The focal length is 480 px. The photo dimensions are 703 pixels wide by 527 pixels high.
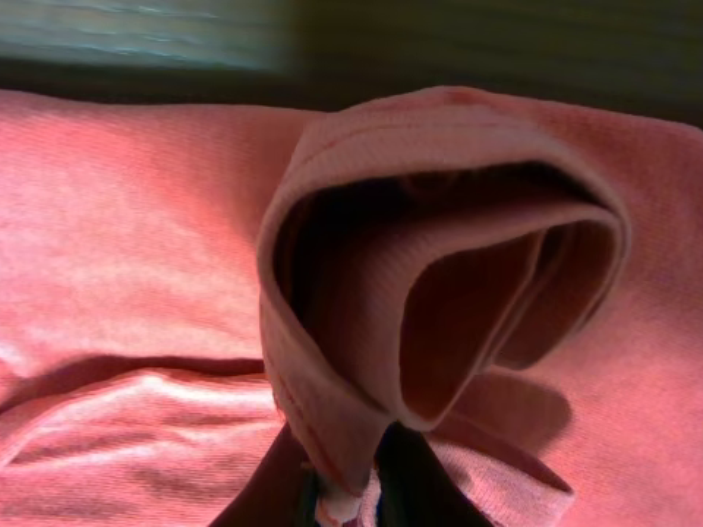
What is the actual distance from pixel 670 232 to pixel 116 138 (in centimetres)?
13.0

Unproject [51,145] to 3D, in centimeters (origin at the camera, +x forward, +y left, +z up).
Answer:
(10.0, 6.4, 2.5)

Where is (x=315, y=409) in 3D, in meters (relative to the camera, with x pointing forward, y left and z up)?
(0.085, 0.007, -0.026)

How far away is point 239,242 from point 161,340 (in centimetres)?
3.7

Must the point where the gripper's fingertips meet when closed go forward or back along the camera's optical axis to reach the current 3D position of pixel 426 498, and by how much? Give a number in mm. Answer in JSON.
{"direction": "back", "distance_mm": 36}

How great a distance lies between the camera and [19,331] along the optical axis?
120mm

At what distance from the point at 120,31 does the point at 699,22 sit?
120mm

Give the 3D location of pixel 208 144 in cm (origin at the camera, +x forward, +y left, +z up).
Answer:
(9.9, 3.0, 2.5)

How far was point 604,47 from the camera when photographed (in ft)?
0.333

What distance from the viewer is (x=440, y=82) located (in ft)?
0.337

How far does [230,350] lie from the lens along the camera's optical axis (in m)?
0.124

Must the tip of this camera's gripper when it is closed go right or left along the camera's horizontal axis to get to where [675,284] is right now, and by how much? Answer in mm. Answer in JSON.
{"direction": "right", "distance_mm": 84}

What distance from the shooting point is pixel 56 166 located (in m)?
0.102

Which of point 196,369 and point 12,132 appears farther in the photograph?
point 196,369

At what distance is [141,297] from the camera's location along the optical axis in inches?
4.59

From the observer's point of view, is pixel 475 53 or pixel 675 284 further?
pixel 675 284

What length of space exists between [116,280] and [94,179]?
0.025 meters

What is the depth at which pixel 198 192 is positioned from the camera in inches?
4.11

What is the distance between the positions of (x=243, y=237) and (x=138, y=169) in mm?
27

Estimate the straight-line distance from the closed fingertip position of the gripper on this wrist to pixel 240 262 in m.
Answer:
0.045

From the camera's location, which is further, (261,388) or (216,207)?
(261,388)

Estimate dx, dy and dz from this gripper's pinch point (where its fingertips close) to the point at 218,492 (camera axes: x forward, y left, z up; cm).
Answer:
(4.8, 3.9, -3.5)

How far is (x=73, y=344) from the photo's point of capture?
12.3cm

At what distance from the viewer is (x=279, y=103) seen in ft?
0.335

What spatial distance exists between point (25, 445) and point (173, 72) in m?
0.111
